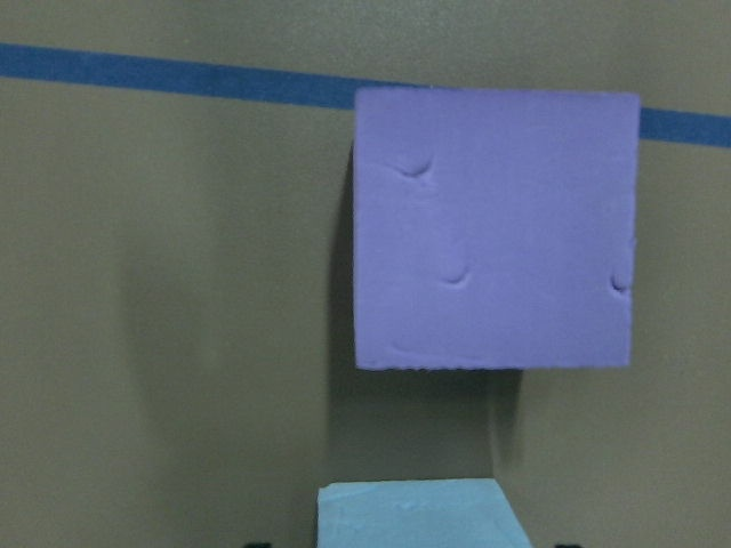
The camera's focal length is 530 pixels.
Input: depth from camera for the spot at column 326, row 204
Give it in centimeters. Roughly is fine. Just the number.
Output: 17
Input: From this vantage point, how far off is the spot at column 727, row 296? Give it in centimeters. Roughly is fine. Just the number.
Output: 18
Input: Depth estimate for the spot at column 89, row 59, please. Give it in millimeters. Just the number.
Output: 164
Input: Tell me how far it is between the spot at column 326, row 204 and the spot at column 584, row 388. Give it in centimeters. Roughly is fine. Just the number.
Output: 11
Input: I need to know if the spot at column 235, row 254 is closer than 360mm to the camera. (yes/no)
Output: Yes
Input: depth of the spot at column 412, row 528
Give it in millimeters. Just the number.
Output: 154
